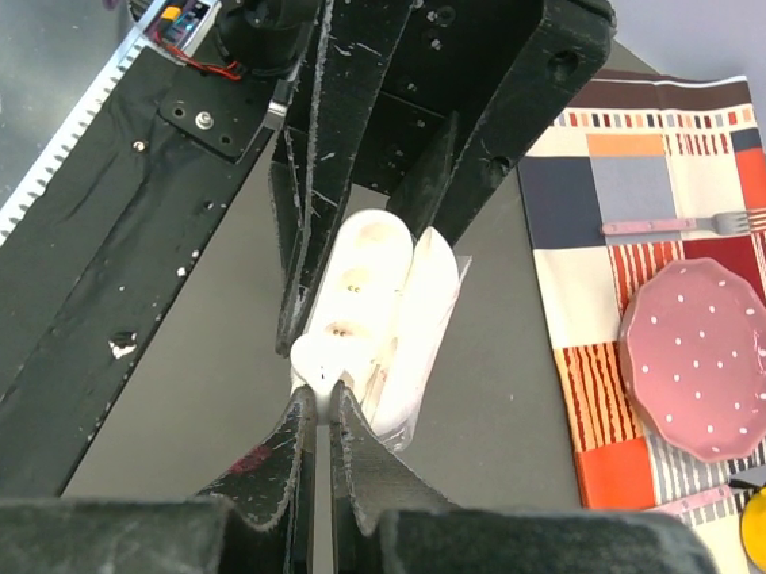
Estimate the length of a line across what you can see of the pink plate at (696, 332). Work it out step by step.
Physical size ≈ 19.2 cm
Opposite edges: (696, 260), (696, 456)
Size in the image = 456 − 260 = 196 px
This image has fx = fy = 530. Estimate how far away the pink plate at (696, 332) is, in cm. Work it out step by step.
Depth = focal length × physical size ÷ size in the image = 530 × 19.2 ÷ 196 = 51.9 cm
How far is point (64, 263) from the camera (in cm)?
36.7
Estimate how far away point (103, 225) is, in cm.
37.8
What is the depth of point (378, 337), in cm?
16.2
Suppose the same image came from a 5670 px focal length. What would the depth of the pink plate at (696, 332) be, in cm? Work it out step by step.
Depth = focal length × physical size ÷ size in the image = 5670 × 19.2 ÷ 196 = 555.4 cm
